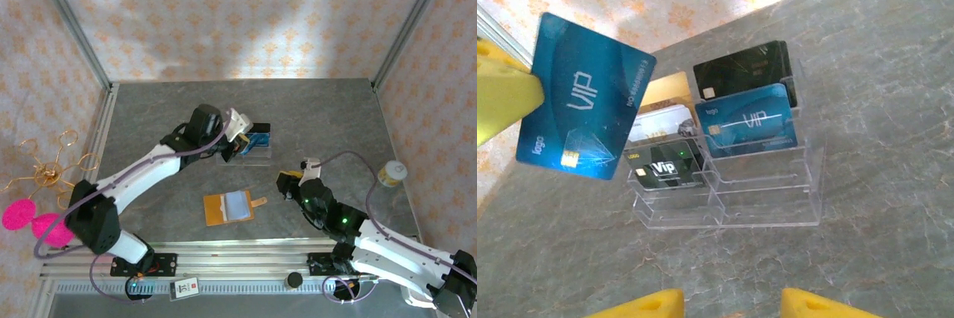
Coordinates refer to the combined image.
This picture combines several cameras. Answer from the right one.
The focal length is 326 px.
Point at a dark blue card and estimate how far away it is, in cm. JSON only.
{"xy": [584, 97], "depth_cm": 16.6}
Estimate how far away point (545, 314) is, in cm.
36.9
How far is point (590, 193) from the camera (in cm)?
47.2
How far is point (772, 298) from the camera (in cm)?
26.0
